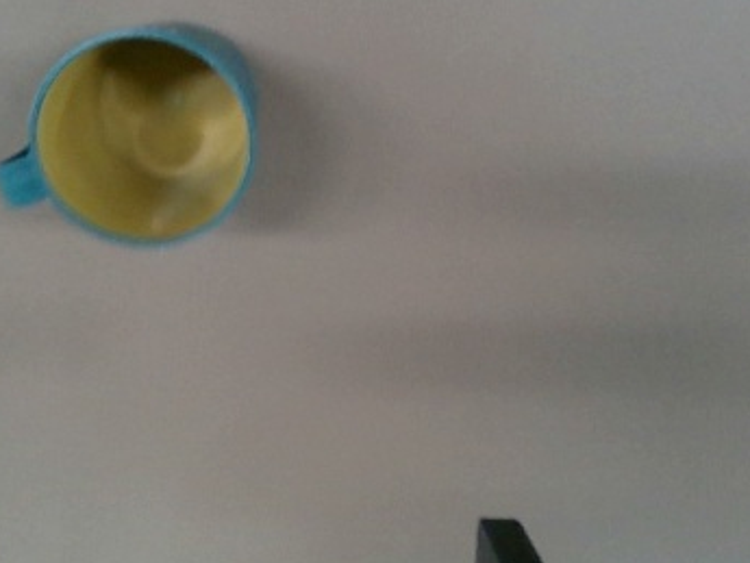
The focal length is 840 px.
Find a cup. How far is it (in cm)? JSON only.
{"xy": [142, 120], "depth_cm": 40.4}
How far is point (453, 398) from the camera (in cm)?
44.6
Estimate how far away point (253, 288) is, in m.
0.428
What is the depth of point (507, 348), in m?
0.438
